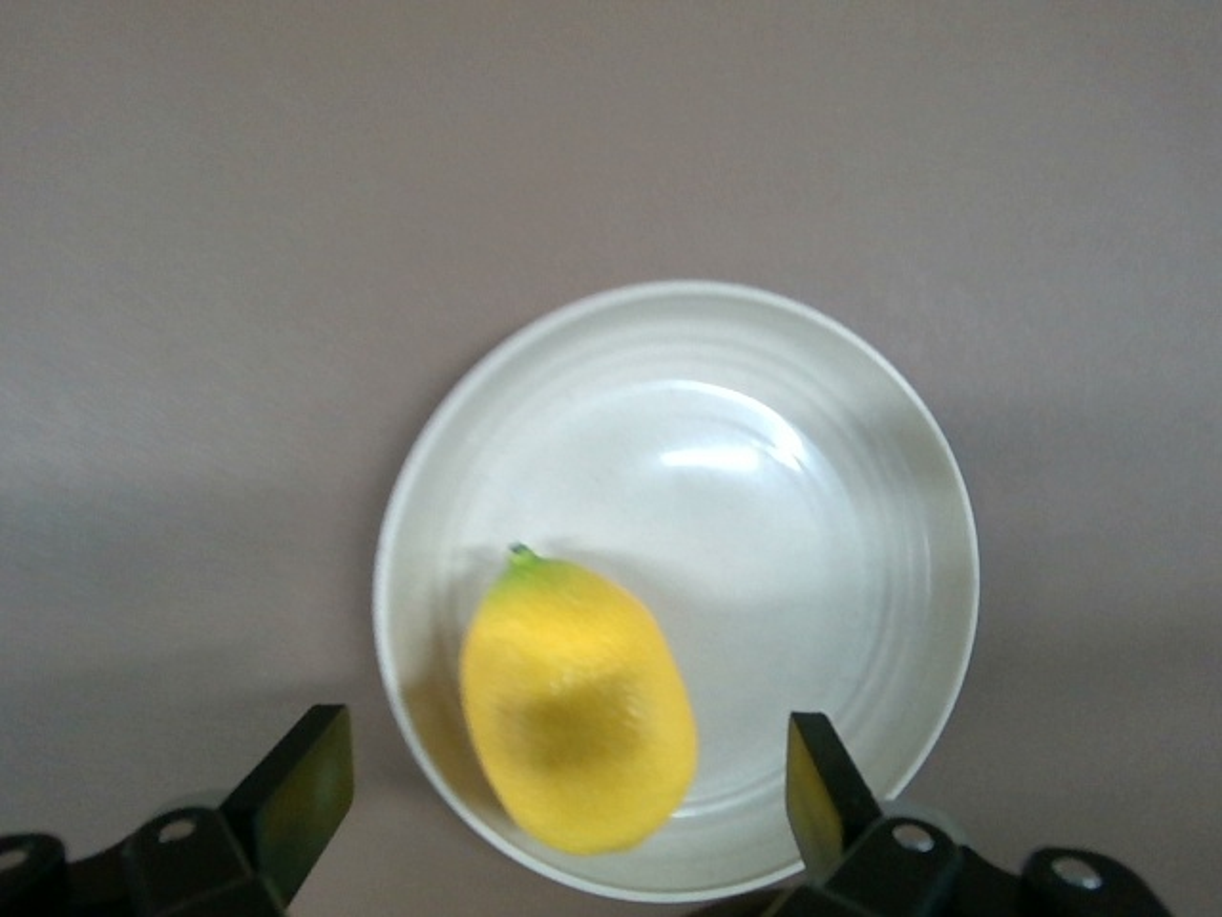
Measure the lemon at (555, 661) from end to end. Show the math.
True size: about 8.8 cm
Edge pixels: (510, 555), (634, 844)
Apparent size = sqrt((634 - 510)^2 + (844 - 555)^2) = 314 px
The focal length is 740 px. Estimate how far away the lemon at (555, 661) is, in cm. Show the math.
Depth = focal length * true size / apparent size = 740 * 8.8 / 314 = 20.7 cm
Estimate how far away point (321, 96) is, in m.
0.233
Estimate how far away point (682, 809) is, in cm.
24.9
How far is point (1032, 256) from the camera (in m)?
0.278
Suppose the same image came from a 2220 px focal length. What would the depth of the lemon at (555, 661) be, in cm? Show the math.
Depth = focal length * true size / apparent size = 2220 * 8.8 / 314 = 62.2 cm
